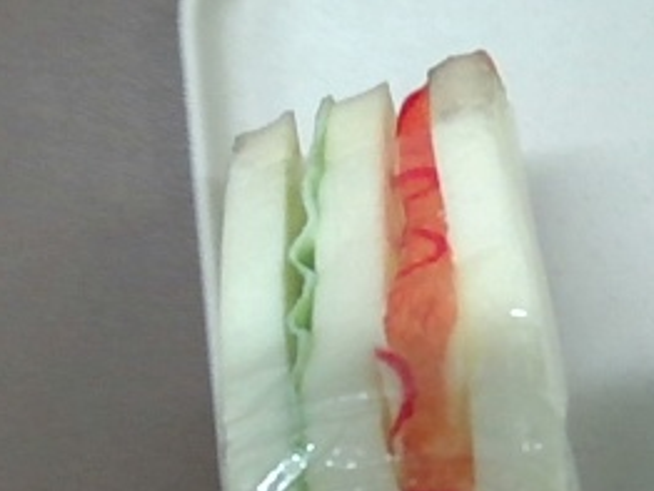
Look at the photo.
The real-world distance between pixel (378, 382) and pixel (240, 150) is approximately fifty-one millimetres.
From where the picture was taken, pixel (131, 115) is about two hundred forty-five millimetres away.
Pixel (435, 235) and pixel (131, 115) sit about one hundred twenty-four millimetres from each other.
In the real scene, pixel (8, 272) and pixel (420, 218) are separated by one hundred thirty-nine millimetres, point to point.
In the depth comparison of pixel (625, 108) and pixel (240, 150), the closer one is pixel (240, 150).
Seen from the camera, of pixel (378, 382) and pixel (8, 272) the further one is pixel (8, 272).
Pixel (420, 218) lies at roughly one hundred forty-four millimetres from the camera.
